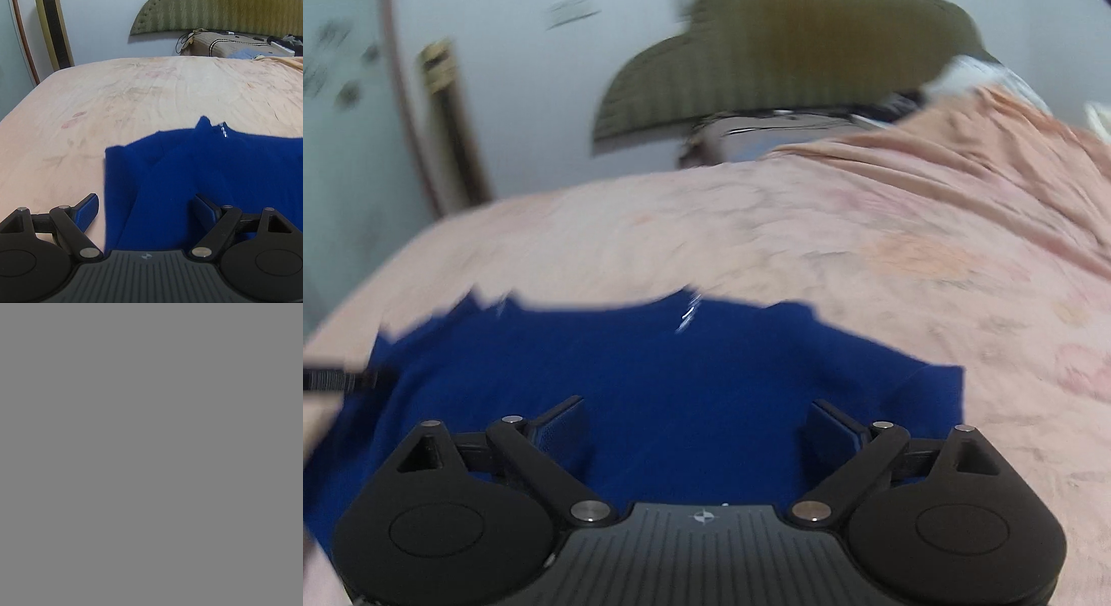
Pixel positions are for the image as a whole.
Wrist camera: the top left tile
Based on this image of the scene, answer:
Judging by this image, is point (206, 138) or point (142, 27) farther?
point (142, 27)

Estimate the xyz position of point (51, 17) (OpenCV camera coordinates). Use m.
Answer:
(-0.525, -0.714, 0.718)

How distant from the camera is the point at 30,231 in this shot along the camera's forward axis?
2.60 inches

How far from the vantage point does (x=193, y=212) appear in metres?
0.148

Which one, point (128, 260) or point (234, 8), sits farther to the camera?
point (234, 8)

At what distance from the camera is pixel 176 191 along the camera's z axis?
16.5 cm

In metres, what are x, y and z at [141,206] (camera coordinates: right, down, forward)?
(-0.008, 0.046, 0.155)

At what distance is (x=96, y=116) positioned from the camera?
30.3 cm

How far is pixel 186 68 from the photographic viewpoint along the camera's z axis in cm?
43.9

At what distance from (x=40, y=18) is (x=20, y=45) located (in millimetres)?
350

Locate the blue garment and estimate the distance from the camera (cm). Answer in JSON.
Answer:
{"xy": [238, 175], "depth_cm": 19.0}

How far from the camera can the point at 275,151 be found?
21.5 cm

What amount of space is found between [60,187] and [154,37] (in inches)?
48.13

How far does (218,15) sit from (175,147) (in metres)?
1.291

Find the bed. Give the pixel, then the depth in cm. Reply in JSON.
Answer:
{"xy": [174, 88], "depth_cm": 35.4}

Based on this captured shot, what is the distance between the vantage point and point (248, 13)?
3.188ft

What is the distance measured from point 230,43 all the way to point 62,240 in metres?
1.033

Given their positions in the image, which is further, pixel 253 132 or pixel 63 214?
pixel 253 132

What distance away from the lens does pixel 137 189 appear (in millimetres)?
163
